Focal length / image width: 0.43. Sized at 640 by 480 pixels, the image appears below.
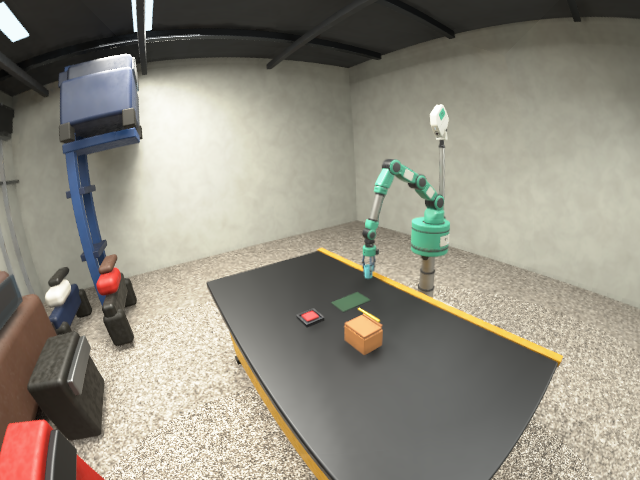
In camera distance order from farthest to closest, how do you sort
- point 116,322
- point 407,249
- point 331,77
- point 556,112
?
point 331,77 > point 407,249 > point 556,112 > point 116,322

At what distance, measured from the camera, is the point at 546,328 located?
7.174ft

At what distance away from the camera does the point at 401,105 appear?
495.6 centimetres

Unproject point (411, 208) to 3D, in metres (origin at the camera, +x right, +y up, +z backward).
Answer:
(1.919, 0.661, -5.473)

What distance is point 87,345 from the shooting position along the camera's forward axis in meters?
1.651

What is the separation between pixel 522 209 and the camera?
343.7 cm

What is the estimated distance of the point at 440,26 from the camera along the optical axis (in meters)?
3.032

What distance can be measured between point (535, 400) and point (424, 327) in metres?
0.743

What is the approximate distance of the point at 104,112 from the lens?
2.262 metres

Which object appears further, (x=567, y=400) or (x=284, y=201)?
(x=284, y=201)

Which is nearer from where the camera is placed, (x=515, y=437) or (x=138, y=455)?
(x=515, y=437)

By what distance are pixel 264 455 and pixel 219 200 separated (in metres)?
4.583

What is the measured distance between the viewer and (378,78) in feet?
17.131

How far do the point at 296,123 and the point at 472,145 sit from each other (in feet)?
11.885

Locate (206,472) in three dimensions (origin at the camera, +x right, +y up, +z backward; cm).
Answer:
(-74.8, -153.2, -122.0)

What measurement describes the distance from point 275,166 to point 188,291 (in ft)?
10.243

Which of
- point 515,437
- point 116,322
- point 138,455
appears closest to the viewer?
point 515,437

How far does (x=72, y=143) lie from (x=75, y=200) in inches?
29.93

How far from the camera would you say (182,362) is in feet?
7.528

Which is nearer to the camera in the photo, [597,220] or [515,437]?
[515,437]

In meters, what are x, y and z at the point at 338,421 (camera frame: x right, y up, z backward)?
(0.070, -0.691, -0.877)

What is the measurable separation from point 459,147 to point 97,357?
20.130ft

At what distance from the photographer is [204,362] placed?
2.319 m
